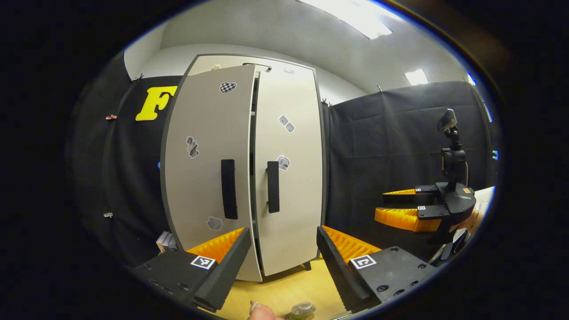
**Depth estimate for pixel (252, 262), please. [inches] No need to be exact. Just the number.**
11

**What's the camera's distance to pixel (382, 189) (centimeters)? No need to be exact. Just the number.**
95

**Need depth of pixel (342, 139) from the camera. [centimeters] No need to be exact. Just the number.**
135

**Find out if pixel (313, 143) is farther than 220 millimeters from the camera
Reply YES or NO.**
YES

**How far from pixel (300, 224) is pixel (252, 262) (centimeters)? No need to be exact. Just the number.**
21

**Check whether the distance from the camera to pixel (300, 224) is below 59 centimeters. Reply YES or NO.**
YES

